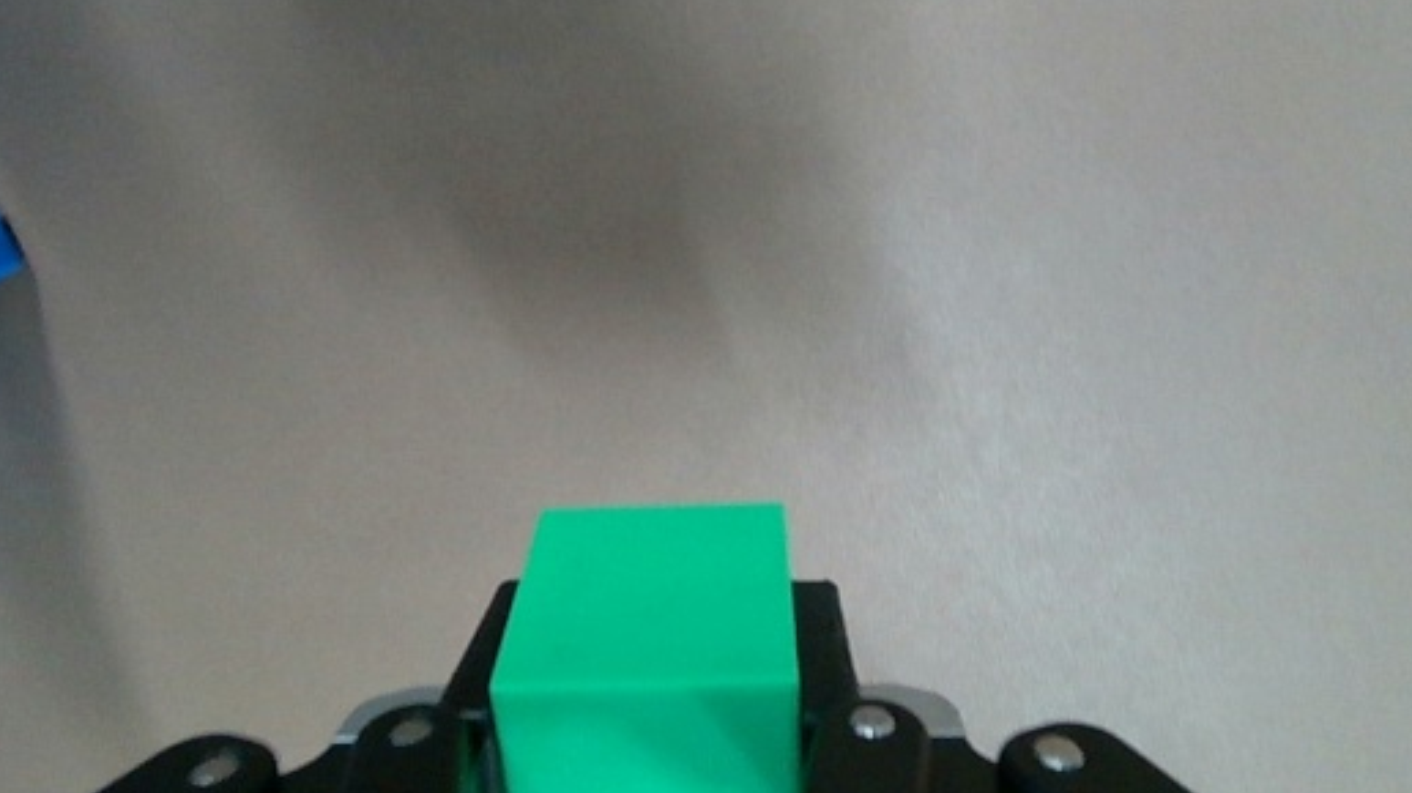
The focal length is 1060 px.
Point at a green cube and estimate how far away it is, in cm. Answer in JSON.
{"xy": [649, 654], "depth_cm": 12.2}
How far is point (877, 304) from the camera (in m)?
0.247
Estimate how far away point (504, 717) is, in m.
0.119
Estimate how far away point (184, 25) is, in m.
0.250
